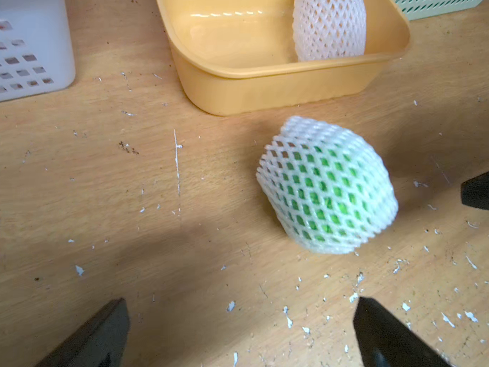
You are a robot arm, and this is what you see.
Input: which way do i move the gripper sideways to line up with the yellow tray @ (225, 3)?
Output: Left
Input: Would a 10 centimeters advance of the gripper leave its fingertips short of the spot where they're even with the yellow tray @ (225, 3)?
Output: Yes
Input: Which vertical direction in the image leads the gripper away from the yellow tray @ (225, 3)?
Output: Down
